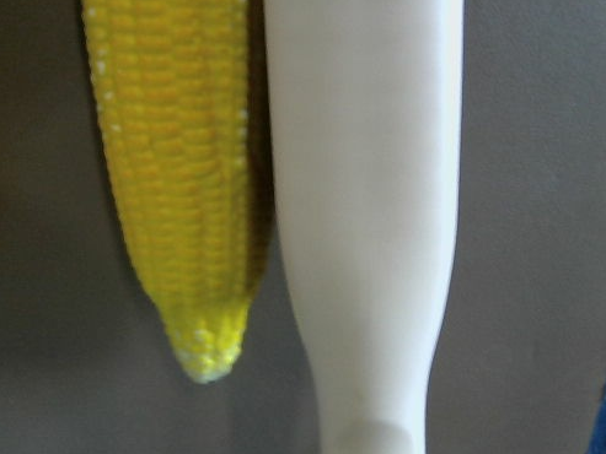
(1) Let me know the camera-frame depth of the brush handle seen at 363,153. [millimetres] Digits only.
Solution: 102
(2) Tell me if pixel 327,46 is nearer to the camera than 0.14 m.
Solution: Yes.
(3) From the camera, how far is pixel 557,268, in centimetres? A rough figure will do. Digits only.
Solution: 21
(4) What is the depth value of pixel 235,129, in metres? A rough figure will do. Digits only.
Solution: 0.14
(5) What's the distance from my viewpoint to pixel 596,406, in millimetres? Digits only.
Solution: 235
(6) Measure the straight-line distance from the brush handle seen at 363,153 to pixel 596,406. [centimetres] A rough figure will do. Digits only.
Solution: 19
